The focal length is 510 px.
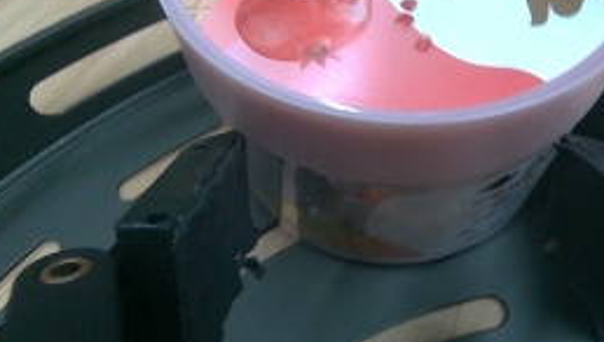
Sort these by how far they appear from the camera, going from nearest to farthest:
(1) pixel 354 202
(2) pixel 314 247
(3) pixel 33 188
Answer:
1. (1) pixel 354 202
2. (2) pixel 314 247
3. (3) pixel 33 188

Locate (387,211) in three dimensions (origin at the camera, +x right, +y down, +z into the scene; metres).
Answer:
(0.015, 0.007, 0.090)

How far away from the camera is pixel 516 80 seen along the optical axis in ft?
0.25

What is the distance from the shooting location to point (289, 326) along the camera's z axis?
13.1cm

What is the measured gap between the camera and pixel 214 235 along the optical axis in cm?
7.9

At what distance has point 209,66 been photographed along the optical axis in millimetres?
75

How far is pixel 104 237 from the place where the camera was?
5.92 inches

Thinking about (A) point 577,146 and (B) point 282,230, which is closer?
(A) point 577,146

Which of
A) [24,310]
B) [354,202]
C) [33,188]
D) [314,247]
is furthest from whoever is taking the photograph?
[33,188]

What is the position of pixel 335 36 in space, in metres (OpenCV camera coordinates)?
(0.005, -0.021, 0.078)

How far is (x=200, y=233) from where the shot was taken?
74 mm

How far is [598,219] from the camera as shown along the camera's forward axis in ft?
0.25

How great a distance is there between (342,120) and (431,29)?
0.065 ft

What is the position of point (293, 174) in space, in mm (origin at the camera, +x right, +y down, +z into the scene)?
(-1, 1, 89)

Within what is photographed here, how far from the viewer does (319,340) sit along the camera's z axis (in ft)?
0.42

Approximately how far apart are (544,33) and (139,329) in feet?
0.25

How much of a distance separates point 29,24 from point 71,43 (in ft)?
0.25

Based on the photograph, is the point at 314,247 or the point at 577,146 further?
the point at 314,247

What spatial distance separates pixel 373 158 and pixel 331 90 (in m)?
0.01

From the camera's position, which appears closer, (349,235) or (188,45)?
(188,45)

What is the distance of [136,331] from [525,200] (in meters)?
0.10

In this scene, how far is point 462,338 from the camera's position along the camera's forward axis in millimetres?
123

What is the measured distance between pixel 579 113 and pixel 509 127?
0.01 metres
